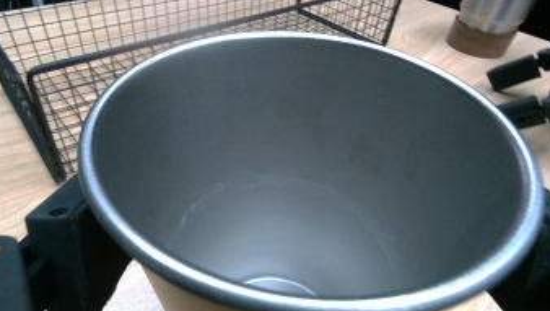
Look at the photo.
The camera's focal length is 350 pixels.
Q: In this picture, how far from the camera is pixel x=192, y=20?
A: ~43 centimetres
Q: Note to self: check how much farther pixel x=306, y=5 is from the camera than pixel x=28, y=173.
A: ~6 centimetres
Q: Does the camera see the cup at x=311, y=183 from a shorter distance than pixel x=458, y=67?
A: Yes
Q: What's the distance to pixel x=269, y=140 from the camera position?
A: ~12 centimetres
Q: distance camera pixel x=228, y=83
A: ~10 centimetres
